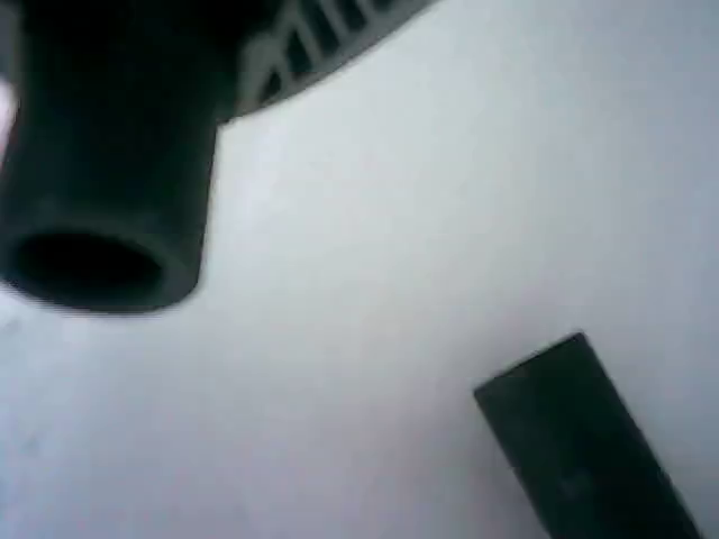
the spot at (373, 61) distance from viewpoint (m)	0.175
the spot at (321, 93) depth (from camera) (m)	0.176
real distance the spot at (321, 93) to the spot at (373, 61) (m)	0.021
